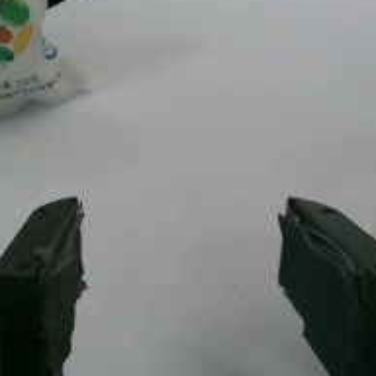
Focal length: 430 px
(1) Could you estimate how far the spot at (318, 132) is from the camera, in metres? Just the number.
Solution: 0.236
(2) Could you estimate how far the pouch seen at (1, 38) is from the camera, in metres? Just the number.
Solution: 0.254
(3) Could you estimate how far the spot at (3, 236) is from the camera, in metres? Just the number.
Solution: 0.200
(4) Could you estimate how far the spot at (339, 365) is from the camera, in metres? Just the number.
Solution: 0.079
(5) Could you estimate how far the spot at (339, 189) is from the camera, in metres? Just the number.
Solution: 0.200
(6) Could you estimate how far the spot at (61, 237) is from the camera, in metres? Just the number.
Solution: 0.083
